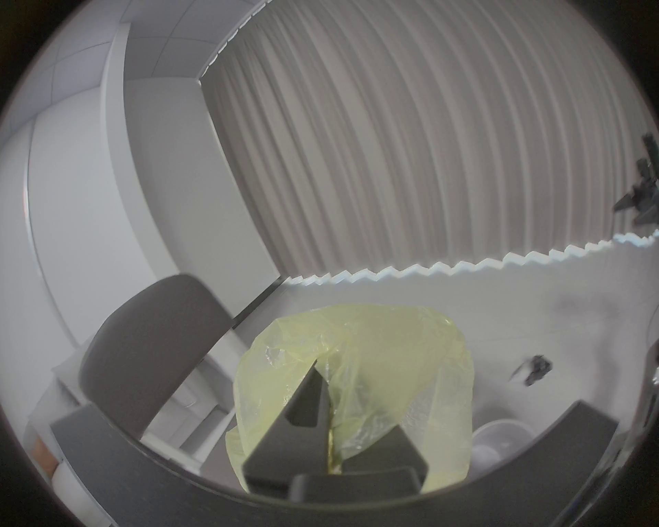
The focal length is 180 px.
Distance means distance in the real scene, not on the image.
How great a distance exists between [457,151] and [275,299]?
2.072 meters

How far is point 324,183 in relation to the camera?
137.2 centimetres

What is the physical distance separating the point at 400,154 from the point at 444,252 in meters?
0.774

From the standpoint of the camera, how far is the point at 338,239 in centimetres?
155.5

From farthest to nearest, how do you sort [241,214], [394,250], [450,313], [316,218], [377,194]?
[241,214] → [316,218] → [394,250] → [377,194] → [450,313]

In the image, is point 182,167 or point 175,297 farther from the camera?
point 182,167

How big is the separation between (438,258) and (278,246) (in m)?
1.598

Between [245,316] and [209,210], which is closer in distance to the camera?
[209,210]

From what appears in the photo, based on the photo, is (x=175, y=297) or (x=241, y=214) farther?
(x=241, y=214)

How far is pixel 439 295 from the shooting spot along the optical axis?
104.5 centimetres

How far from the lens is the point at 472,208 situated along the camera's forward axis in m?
0.950

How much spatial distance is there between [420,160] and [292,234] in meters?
1.299

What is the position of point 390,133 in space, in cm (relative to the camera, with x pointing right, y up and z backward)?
(40.1, 86.4, -97.7)

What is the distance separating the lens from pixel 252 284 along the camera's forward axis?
1.841 m

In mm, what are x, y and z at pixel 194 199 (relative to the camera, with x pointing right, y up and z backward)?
(-1288, 623, -1374)

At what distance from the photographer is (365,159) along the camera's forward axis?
1125 millimetres

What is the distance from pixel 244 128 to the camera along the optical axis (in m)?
1.384

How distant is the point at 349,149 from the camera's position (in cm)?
117.3

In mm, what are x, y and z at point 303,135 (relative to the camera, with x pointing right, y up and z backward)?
(-213, 1032, -1219)

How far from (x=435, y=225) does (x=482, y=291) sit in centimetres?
56.1

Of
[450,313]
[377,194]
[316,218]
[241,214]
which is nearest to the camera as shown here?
[450,313]

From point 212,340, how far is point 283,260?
1.709m

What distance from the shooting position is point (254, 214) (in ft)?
6.159
